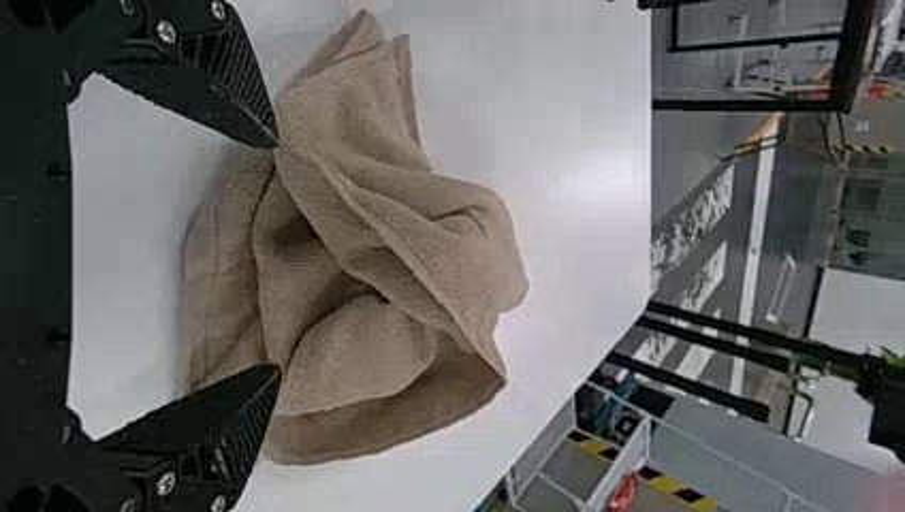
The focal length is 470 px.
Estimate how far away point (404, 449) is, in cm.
43.9
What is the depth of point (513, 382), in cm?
55.3
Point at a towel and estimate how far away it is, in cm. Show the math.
Position in the image: (353, 280)
Edges: (242, 164), (496, 389)
Apparent size = √((496 − 242)² + (389 − 164)²) = 339 px
True size ≈ 23.1 cm
Depth = focal length × true size / apparent size = 470 × 23.1 / 339 = 32.0 cm
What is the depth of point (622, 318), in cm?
75.2
